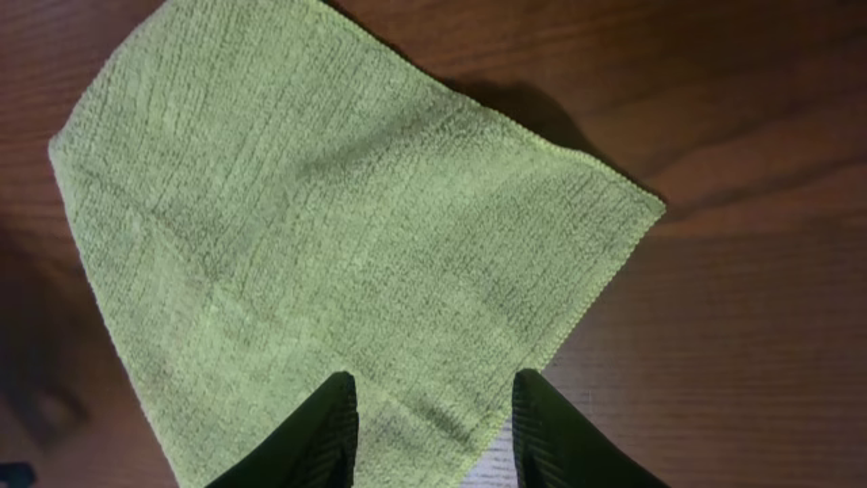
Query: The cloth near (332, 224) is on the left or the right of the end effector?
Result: left
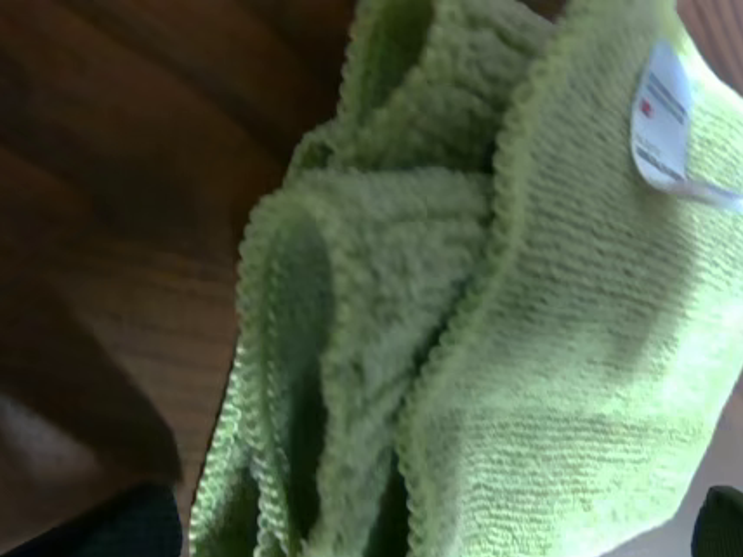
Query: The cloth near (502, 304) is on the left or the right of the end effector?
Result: right
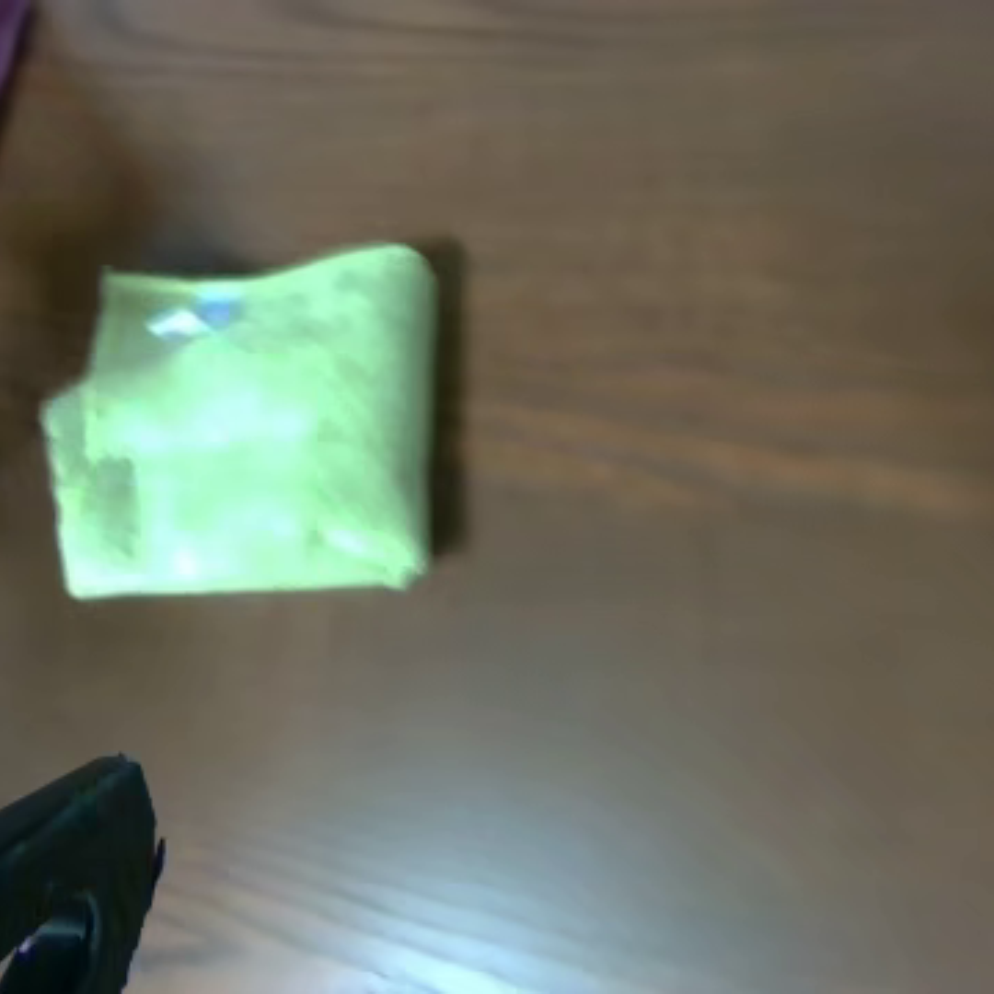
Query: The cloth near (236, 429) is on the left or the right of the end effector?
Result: left
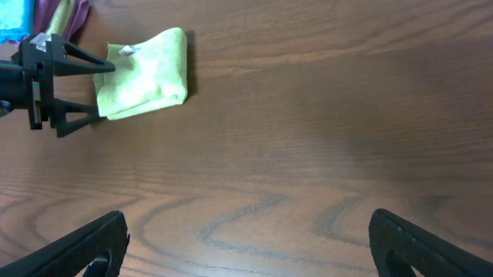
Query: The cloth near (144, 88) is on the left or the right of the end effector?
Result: left
